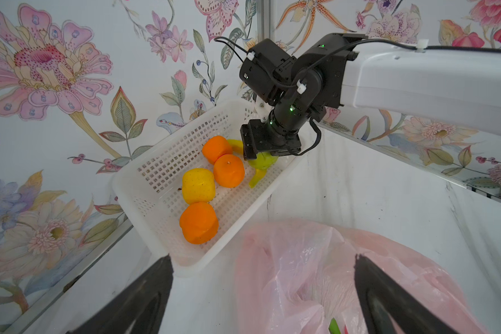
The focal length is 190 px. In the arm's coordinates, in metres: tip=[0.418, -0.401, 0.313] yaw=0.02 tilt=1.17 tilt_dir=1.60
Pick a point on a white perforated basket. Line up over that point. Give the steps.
White perforated basket: pixel (171, 154)
Going straight down, the gripper lands at: (268, 304)
Offset right in the image ≈ -0.221 m
Offset up in the image ≈ 0.273 m
Image right, in the arm's axes = (cos(yaw), sin(yaw)) = (cos(0.02), sin(0.02)) = (1.000, 0.020)
Image up, in the arm's axes = (-sin(yaw), cos(yaw)) = (-0.020, 1.000)
Move = offset right · image right + offset up · image up = -0.221 · (1.000, 0.020) + 0.273 · (-0.020, 1.000) = (-0.226, 0.269) m
New position = tip + move = (0.418, -0.401) + (-0.226, 0.269) = (0.192, -0.132) m
Distance to move = √((-0.226)² + 0.269²) = 0.351 m
Lined up to begin with (within 0.02 m)? 0.351 ≥ 0.02, so no
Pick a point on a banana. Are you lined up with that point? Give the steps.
Banana: pixel (257, 178)
Going straight down, the gripper lands at: (268, 304)
Offset right in the image ≈ -0.023 m
Offset up in the image ≈ 0.239 m
Image right, in the arm's axes = (cos(yaw), sin(yaw)) = (cos(0.02), sin(0.02)) = (1.000, 0.020)
Image up, in the arm's axes = (-sin(yaw), cos(yaw)) = (-0.020, 1.000)
Move = offset right · image right + offset up · image up = -0.023 · (1.000, 0.020) + 0.239 · (-0.020, 1.000) = (-0.028, 0.239) m
New position = tip + move = (0.418, -0.401) + (-0.028, 0.239) = (0.390, -0.162) m
Distance to move = √((-0.028)² + 0.239²) = 0.241 m
Lined up (within 0.02 m)? 0.241 ≥ 0.02, so no
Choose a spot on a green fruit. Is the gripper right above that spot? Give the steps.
Green fruit: pixel (264, 163)
Going straight down, the gripper lands at: (268, 304)
Offset right in the image ≈ -0.005 m
Offset up in the image ≈ 0.243 m
Image right, in the arm's axes = (cos(yaw), sin(yaw)) = (cos(0.02), sin(0.02)) = (1.000, 0.020)
Image up, in the arm's axes = (-sin(yaw), cos(yaw)) = (-0.020, 1.000)
Move = offset right · image right + offset up · image up = -0.005 · (1.000, 0.020) + 0.243 · (-0.020, 1.000) = (-0.010, 0.243) m
New position = tip + move = (0.418, -0.401) + (-0.010, 0.243) = (0.408, -0.158) m
Distance to move = √((-0.010)² + 0.243²) = 0.243 m
Lined up (within 0.02 m)? 0.243 ≥ 0.02, so no
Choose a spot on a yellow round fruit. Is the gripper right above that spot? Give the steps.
Yellow round fruit: pixel (198, 185)
Going straight down, the gripper lands at: (268, 304)
Offset right in the image ≈ -0.141 m
Offset up in the image ≈ 0.194 m
Image right, in the arm's axes = (cos(yaw), sin(yaw)) = (cos(0.02), sin(0.02)) = (1.000, 0.020)
Image up, in the arm's axes = (-sin(yaw), cos(yaw)) = (-0.020, 1.000)
Move = offset right · image right + offset up · image up = -0.141 · (1.000, 0.020) + 0.194 · (-0.020, 1.000) = (-0.145, 0.191) m
New position = tip + move = (0.418, -0.401) + (-0.145, 0.191) = (0.273, -0.210) m
Distance to move = √((-0.145)² + 0.191²) = 0.240 m
Lined up (within 0.02 m)? 0.240 ≥ 0.02, so no
